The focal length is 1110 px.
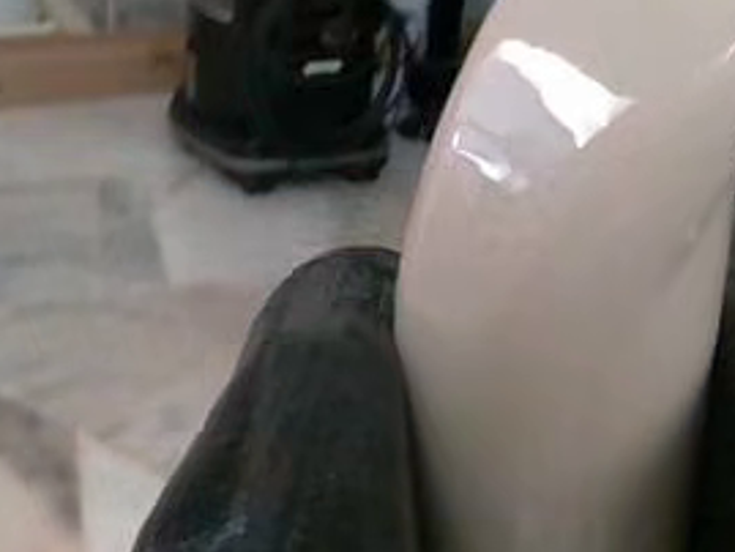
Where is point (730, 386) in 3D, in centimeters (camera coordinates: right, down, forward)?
(2.2, 0.7, 6.8)

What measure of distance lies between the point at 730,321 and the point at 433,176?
0.021 metres

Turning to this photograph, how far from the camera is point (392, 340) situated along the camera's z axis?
0.231ft

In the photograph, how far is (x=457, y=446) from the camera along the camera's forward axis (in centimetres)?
7.0

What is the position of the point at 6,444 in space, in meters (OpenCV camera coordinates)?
(-0.362, 0.169, 1.110)

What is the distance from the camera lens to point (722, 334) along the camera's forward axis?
70 mm

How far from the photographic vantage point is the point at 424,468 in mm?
73

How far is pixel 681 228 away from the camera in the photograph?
61mm

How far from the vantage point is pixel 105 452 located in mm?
1112

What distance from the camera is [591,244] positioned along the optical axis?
0.197 ft

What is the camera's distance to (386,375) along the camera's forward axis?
0.068m

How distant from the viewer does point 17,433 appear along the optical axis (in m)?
1.122

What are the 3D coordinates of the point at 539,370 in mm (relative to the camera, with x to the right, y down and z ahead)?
(10, 6, 65)
